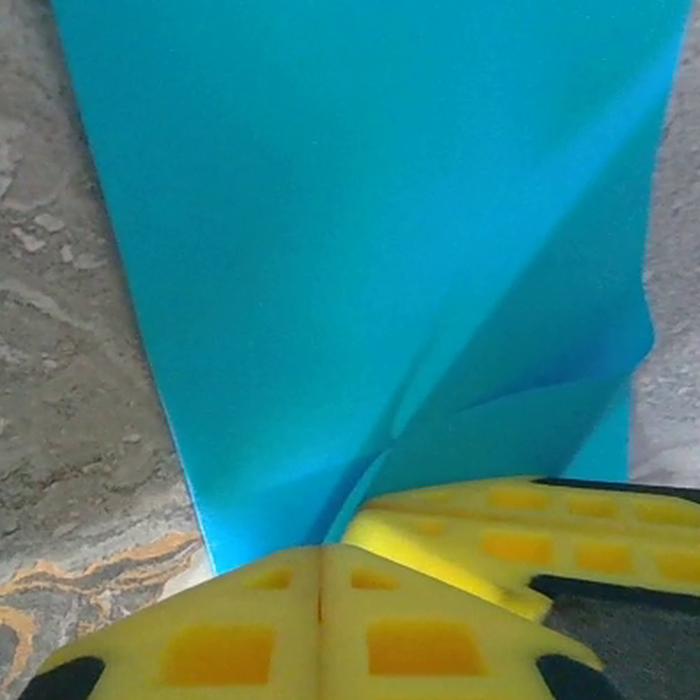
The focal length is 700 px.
What is the lateral distance, with direction, from the gripper tips to the sheet @ (386, 165) (centimetres)? Round it. Format: JSON Positive means right.
Answer:
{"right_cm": 1}
Report the distance the sheet @ (386, 165) lies ahead of the fingertips along the gripper's heading. Give it in centimetres. Round it. Format: JSON
Answer:
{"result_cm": 3}
in the cam frame, jaws up or down toward the sheet @ (386, 165)
Format: JSON
Answer:
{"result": "up"}
